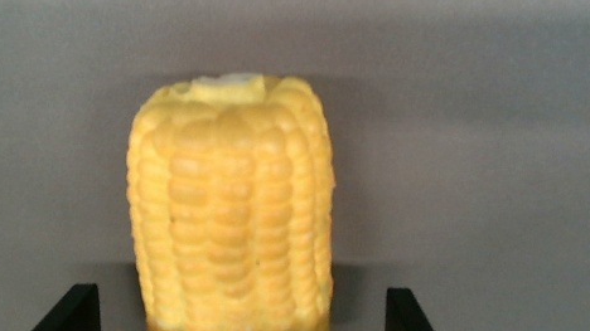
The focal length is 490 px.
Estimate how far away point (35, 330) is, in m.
0.119
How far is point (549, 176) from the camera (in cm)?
14.5
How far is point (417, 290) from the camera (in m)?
0.155
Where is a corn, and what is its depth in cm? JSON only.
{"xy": [232, 181], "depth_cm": 9.7}
